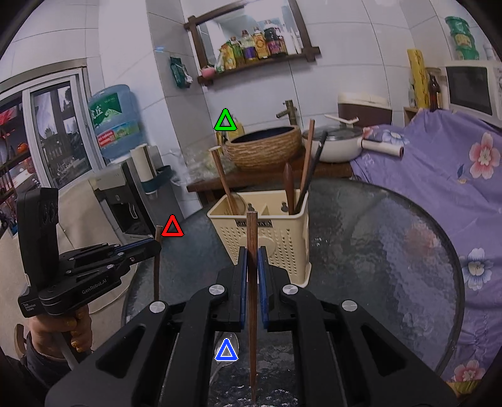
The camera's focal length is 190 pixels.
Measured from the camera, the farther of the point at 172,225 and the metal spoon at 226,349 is the point at 172,225.
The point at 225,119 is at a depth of 47 inches.
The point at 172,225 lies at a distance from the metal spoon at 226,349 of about 38 inches.
